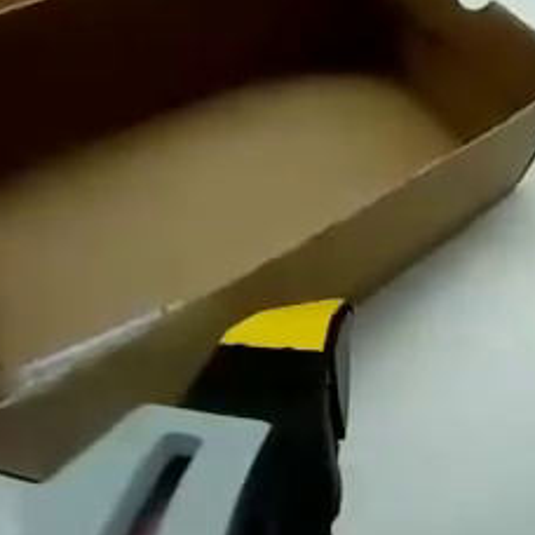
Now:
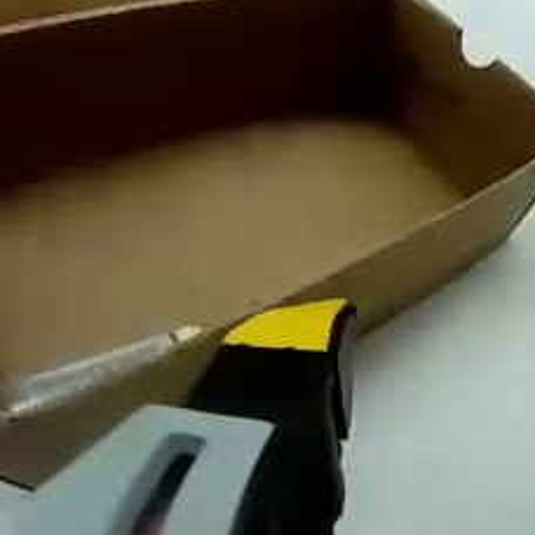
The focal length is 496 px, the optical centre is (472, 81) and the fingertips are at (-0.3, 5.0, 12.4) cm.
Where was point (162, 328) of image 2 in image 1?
[156, 303]
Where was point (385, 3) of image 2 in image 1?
out of view
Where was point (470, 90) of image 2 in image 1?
[463, 32]
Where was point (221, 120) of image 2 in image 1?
[214, 85]
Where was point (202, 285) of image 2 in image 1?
[195, 251]
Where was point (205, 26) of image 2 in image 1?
out of view
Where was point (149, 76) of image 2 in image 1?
[134, 45]
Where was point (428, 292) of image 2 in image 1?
[428, 249]
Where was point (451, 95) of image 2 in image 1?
[440, 37]
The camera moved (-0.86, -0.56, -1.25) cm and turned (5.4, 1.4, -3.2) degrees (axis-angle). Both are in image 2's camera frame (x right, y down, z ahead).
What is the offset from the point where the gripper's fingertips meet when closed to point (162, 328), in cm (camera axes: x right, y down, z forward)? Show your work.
In image 1: (156, 303)
Lens distortion: noticeable, but triangulation still works here
Corrected for the turn = (156, 303) rotated by (-5.4, -1.4, 3.2) degrees = (109, 346)
Parallax in x = 109 - 162 = -53 px
Pixels from centre = 109 - 472 = -363 px
Depth = (focal length · move right - pixels from centre · move ahead) / parallax = (496 · (-0.86) - (-363) · (-1.25)) / (-53) = (-426.56 - 453.75) / (-53) = -880.31 / (-53) = 16.6 cm
Right of the camera ≈ -13.6 cm
Down from the camera ≈ 10.8 cm
Offset = (right, down, depth) - fingertips = (-13.6, 10.8, 16.6) - (-0.3, 5.0, 12.4) = (-13.3, 5.8, 4.2) cm
Would the fingertips close on that exact spot? no
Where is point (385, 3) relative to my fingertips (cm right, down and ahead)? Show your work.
In image 1: out of view, so can't triangulate
Estimated depth ≈ 30.8 cm
Right of the camera = (x - centre x) · depth / focal length = (385 - 472) · 30.8 / 496 = -5.4 cm
Down from the camera = (y - centre y) · depth / focal length = (3 - 81) · 30.8 / 496 = -4.8 cm
Offset = (right, down, depth) - fingertips = (-5.4, -4.8, 30.8) - (-0.3, 5.0, 12.4) = (-5.1, -9.8, 18.4) cm
Would the fingertips close on that exact spot? no
